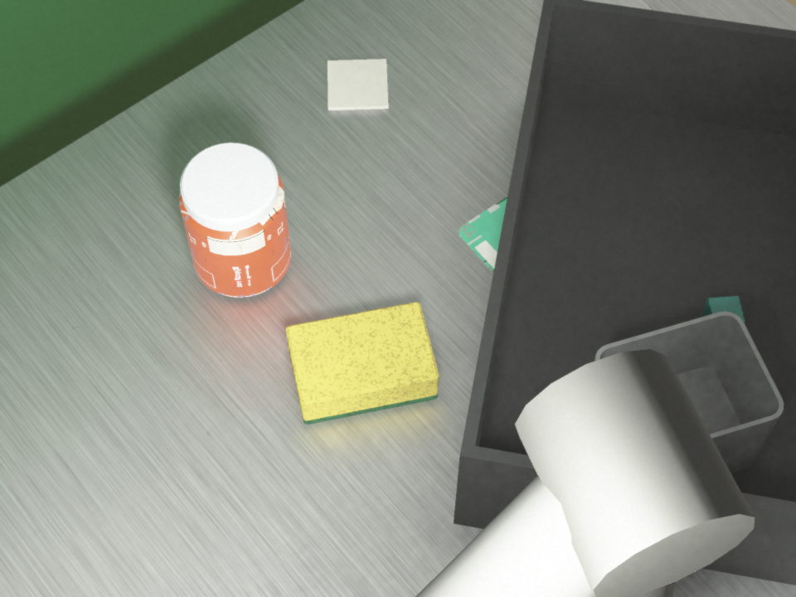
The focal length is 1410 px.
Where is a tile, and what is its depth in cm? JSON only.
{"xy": [357, 84], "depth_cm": 120.5}
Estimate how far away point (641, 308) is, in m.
1.096
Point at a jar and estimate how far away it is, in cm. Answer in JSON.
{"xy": [235, 219], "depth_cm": 101.1}
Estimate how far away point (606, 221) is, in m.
1.136
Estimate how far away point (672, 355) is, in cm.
103.0
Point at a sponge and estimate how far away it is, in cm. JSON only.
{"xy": [362, 362], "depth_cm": 103.3}
